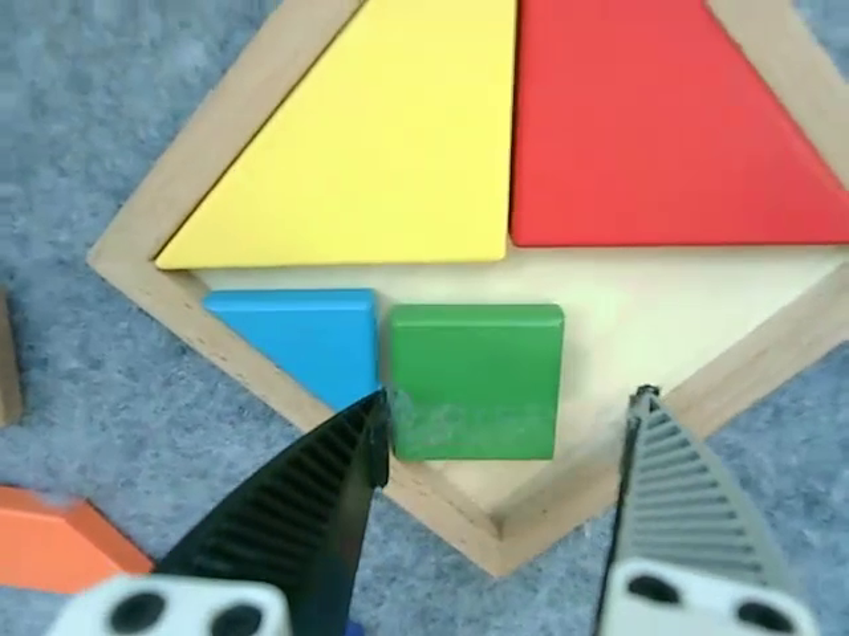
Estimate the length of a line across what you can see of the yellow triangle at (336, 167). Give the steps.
True size: about 3.9 cm
Opposite edges: (334, 41), (339, 263)
Apparent size = sqrt((339 - 334)^2 + (263 - 41)^2) = 222 px
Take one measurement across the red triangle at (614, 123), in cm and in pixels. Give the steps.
True size: about 4.7 cm
Opposite edges: (515, 123), (793, 123)
Apparent size = 793 - 515 = 278 px
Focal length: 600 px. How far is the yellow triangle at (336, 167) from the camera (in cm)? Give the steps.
Distance from the camera = focal length * true size / apparent size = 600 * 3.9 / 222 = 10.5 cm
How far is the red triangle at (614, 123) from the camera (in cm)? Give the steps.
Distance from the camera = focal length * true size / apparent size = 600 * 4.7 / 278 = 10.1 cm
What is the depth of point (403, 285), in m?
0.125
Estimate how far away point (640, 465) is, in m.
0.098
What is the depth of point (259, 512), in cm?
9.1
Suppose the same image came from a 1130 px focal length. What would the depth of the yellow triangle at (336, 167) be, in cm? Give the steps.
Distance from the camera = focal length * true size / apparent size = 1130 * 3.9 / 222 = 19.9 cm
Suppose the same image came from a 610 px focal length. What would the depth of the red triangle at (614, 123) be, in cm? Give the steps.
Distance from the camera = focal length * true size / apparent size = 610 * 4.7 / 278 = 10.3 cm
